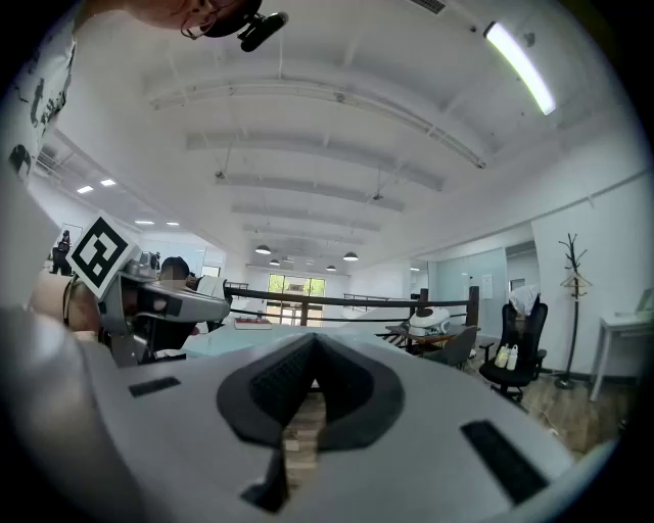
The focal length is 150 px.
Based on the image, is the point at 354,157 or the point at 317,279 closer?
the point at 354,157

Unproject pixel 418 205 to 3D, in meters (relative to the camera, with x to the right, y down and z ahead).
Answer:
(2.909, -1.601, 3.921)

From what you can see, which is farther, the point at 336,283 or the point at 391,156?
the point at 336,283

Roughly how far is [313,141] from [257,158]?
140.5 cm

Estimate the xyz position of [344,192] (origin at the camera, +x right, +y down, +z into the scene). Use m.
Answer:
(0.736, -1.917, 4.109)

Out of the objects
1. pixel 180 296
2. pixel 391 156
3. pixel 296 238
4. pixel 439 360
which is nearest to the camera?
pixel 180 296

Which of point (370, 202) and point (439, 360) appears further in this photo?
point (370, 202)

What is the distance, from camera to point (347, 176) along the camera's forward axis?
3.473 meters

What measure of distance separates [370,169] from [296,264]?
15.838ft

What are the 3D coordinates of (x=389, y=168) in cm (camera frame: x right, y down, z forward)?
(149.5, -194.8, 280.1)

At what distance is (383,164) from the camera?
277.7cm

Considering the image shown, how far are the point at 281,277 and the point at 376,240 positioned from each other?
4348 millimetres

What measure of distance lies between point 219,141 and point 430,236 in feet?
17.159

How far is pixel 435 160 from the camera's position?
2361 millimetres

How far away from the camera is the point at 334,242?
6935mm

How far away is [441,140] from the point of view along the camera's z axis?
168.7 cm

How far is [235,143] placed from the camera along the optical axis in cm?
233.4

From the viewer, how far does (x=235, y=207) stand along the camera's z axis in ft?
16.524

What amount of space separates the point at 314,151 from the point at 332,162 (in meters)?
0.660

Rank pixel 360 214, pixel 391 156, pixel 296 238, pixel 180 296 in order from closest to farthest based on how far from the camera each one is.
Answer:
pixel 180 296 < pixel 391 156 < pixel 360 214 < pixel 296 238

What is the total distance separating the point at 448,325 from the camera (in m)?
1.218

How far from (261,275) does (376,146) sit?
20.740ft

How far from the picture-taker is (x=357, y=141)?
2402 mm
